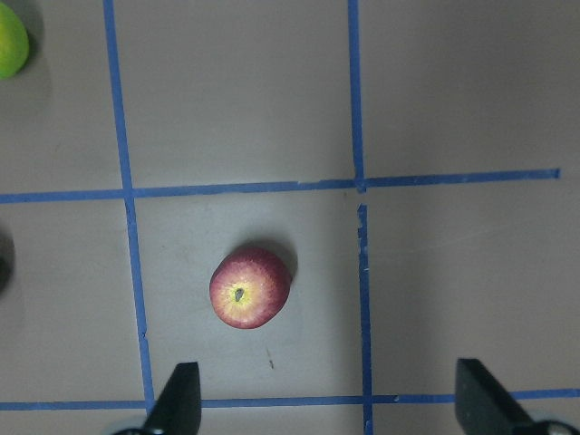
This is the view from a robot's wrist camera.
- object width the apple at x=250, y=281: 0.079 m.
